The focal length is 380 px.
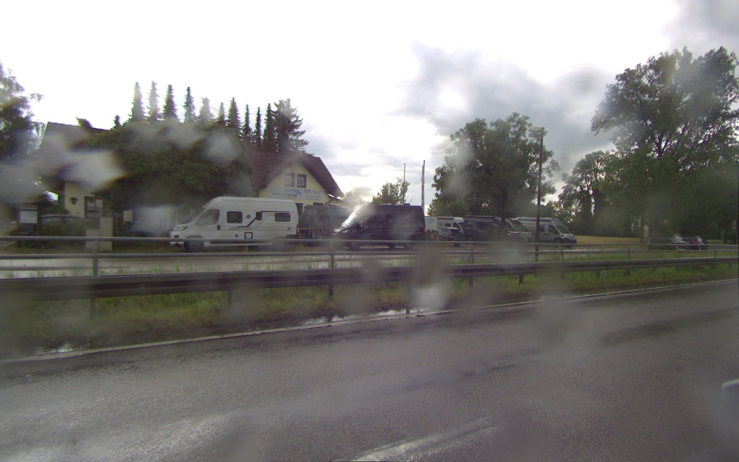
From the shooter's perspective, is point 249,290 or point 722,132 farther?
point 722,132

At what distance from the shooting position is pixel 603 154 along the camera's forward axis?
49.5m

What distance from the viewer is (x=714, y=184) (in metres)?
60.8

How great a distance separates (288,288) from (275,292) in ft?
0.98

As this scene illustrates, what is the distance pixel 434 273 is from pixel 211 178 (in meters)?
15.4

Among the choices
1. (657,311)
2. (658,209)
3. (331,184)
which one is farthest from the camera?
(658,209)

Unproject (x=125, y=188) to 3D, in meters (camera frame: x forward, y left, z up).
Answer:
(18.81, 12.25, 2.15)

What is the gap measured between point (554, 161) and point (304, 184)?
67.6 feet

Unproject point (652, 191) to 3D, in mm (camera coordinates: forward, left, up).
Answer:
(45256, -33442, 4860)

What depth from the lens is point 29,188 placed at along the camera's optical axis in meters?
52.0

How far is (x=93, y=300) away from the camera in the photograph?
6.49 metres

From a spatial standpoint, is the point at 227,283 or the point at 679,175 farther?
the point at 679,175

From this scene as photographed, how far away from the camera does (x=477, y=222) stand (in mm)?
34873

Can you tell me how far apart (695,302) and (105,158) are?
23.0 m

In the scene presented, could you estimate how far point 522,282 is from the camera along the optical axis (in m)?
10.5

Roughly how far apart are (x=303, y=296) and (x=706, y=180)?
70352 mm

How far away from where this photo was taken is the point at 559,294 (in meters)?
10.1

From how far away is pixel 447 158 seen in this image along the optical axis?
30620mm

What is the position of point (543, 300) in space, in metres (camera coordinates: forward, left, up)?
(8.56, -3.87, -1.44)

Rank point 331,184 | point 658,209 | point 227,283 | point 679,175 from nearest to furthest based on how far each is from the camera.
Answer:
1. point 227,283
2. point 331,184
3. point 679,175
4. point 658,209

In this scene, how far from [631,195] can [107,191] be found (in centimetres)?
5194

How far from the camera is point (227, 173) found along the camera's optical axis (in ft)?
70.4

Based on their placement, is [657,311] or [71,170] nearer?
[657,311]
